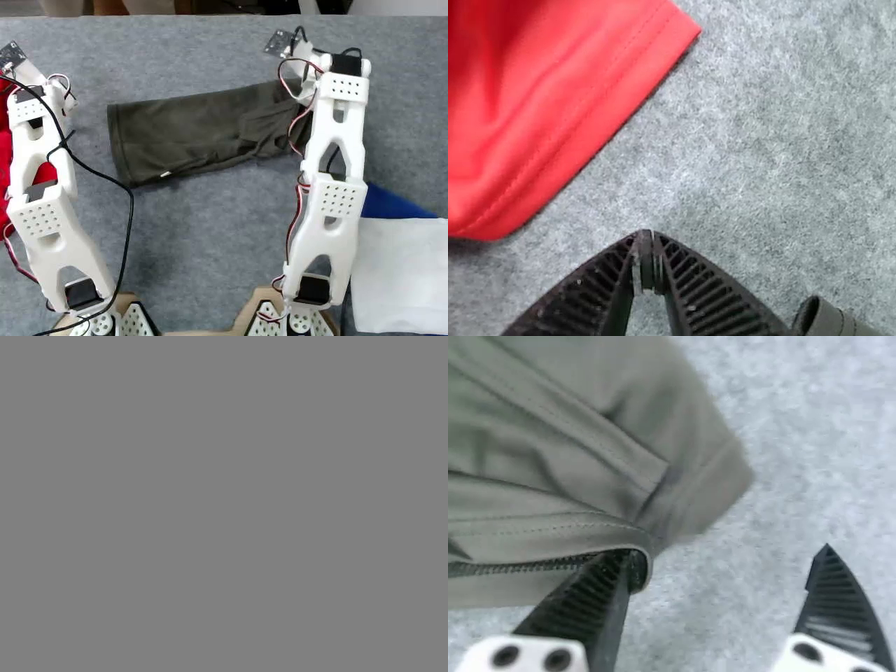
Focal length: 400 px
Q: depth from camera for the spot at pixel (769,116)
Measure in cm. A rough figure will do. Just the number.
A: 17
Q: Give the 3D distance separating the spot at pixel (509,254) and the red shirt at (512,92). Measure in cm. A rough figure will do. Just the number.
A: 6
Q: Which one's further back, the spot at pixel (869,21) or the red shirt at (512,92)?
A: spot at pixel (869,21)
